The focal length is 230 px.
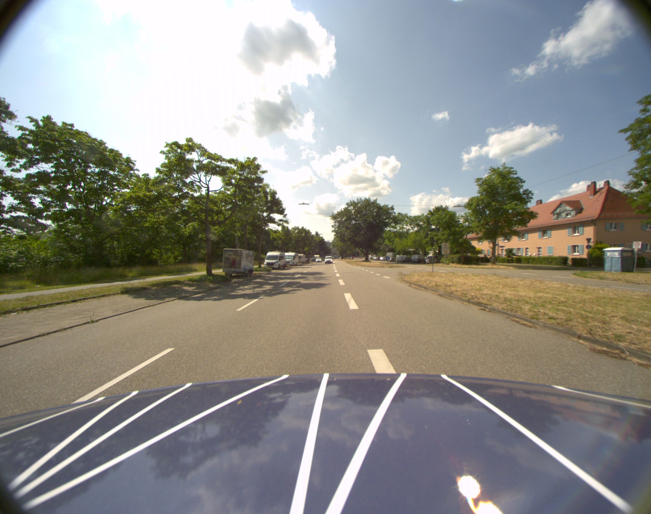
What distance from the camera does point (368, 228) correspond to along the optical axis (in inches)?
2202

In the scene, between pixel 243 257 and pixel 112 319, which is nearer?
pixel 112 319

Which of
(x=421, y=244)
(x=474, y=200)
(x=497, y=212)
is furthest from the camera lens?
(x=421, y=244)

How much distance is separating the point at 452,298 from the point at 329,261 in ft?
153

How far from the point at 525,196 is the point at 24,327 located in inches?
1639

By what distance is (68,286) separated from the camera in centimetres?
1277

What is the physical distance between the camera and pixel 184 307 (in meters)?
8.59

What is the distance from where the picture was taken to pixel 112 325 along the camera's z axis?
6.29m

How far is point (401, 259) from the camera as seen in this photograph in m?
64.3

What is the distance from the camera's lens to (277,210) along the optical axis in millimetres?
26556

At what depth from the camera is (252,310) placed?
7.61m

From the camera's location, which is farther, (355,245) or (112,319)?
(355,245)

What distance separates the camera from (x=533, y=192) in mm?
29008

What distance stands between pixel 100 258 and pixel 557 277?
44614 millimetres

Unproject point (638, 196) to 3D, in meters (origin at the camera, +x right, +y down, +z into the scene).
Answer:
(24.18, -4.89, 17.72)

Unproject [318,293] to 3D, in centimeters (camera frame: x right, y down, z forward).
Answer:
(-39, 159, 1089)

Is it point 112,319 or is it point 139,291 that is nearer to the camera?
point 112,319

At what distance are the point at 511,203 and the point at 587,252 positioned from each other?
13.3m

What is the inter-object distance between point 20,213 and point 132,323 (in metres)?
16.1

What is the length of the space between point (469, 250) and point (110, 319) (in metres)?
51.2

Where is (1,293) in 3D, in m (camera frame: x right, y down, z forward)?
(-14.95, 1.55, 10.50)

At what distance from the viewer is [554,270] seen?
2711 centimetres

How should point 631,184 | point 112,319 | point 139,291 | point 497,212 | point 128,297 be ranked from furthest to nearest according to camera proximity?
point 497,212
point 631,184
point 139,291
point 128,297
point 112,319
